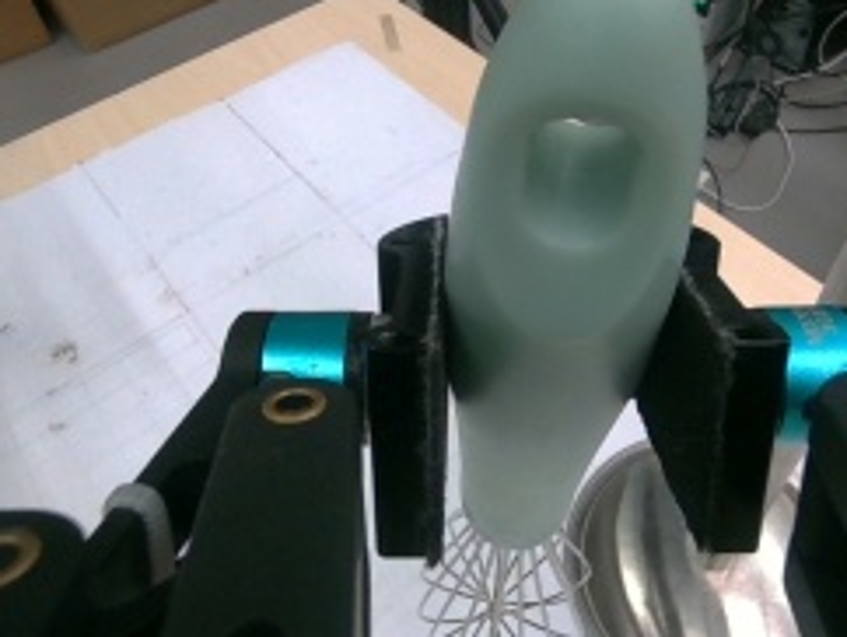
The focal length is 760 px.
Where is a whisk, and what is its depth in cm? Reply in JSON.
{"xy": [572, 197], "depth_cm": 7.9}
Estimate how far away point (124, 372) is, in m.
0.484
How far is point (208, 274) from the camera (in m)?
0.534
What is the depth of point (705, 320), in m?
0.082
